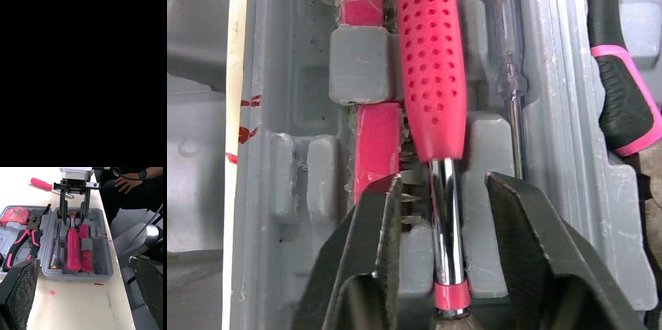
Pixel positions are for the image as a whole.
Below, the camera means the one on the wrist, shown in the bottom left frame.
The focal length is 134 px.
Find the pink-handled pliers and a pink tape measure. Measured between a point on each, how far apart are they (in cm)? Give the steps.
Pink-handled pliers: at (34, 244), depth: about 25.3 cm
Pink tape measure: at (15, 215), depth: about 30.7 cm
Difference in the image plane: about 9.2 cm
Depth difference = 30.7 - 25.3 = 5.4 cm
Distance = sqrt(difference in the image plane^2 + depth difference^2) = sqrt(9.2^2 + 5.4^2) = 10.7 cm
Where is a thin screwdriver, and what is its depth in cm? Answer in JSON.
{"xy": [56, 252], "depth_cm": 24.9}
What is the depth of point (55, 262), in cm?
23.2
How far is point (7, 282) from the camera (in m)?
0.064
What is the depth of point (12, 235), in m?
0.273
